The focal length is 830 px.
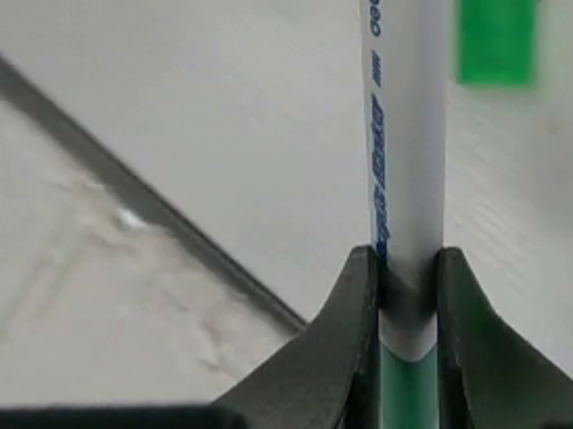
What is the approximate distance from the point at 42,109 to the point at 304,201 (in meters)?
0.111

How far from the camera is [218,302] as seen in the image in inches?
12.63

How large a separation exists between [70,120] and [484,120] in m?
0.161

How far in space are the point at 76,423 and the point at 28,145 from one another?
0.315 m

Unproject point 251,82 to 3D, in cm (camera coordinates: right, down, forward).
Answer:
(-1.2, -4.8, 30.3)

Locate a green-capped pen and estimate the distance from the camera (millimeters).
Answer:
[398,49], 106 millimeters

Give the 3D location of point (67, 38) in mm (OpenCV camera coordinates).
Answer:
(-83, -68, 327)

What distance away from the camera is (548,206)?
273 millimetres

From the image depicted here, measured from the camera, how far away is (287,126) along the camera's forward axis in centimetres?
30.2

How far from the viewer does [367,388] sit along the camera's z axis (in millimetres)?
83

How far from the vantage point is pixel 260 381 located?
0.286 feet

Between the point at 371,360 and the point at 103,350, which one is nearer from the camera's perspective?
the point at 371,360

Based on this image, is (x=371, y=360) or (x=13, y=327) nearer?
(x=371, y=360)

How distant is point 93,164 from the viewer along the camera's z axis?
1.085ft

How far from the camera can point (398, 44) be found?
4.15 inches

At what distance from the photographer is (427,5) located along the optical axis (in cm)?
10.2

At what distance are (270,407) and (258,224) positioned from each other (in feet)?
0.777

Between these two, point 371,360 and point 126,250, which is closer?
point 371,360
